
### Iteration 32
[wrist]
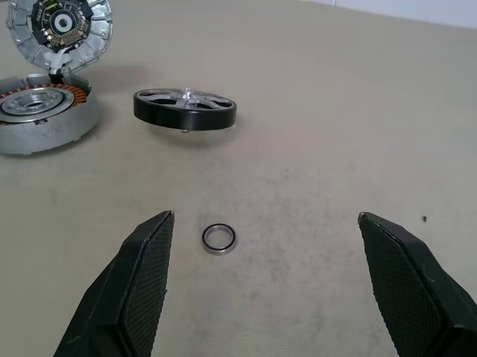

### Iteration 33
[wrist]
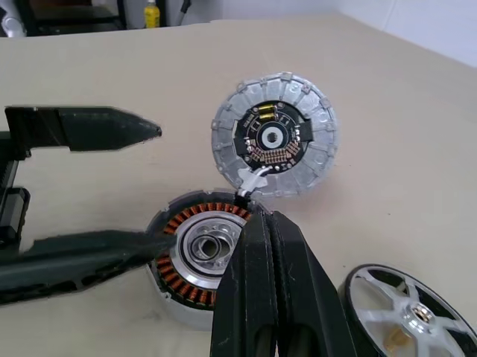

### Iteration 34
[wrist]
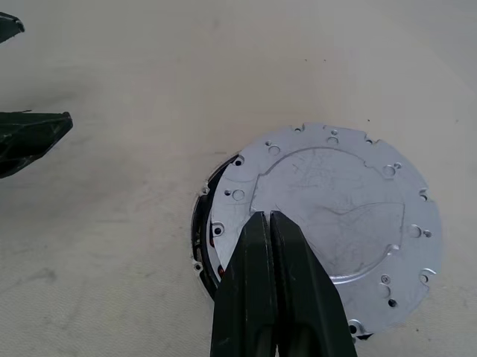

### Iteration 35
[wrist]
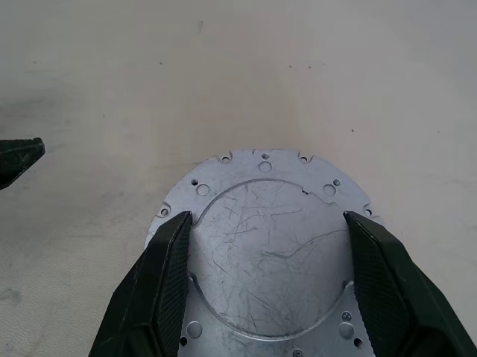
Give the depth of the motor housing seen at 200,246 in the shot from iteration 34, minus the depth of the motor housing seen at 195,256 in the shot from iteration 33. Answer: -6.3 centimetres
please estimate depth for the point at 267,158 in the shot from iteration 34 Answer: around 11.8 centimetres
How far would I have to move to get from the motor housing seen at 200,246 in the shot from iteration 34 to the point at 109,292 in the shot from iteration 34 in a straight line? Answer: around 5.2 centimetres
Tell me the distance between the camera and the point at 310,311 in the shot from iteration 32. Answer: around 12.6 centimetres
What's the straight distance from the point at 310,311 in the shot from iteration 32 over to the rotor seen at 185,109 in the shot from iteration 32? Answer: around 14.5 centimetres
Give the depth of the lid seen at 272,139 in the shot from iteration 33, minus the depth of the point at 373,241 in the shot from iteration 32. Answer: 12.0 centimetres
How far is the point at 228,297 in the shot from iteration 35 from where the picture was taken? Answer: around 9.1 centimetres
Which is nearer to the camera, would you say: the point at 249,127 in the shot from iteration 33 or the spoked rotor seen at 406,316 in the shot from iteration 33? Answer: the spoked rotor seen at 406,316 in the shot from iteration 33
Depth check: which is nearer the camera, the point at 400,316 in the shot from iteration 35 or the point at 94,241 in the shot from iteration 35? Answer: the point at 400,316 in the shot from iteration 35
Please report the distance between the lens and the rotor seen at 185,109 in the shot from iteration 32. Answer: around 19.8 centimetres
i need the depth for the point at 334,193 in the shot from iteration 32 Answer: around 18.2 centimetres
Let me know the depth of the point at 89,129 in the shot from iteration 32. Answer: around 22.9 centimetres
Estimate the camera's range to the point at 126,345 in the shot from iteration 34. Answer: around 12.0 centimetres
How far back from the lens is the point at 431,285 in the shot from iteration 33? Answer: around 19.9 centimetres
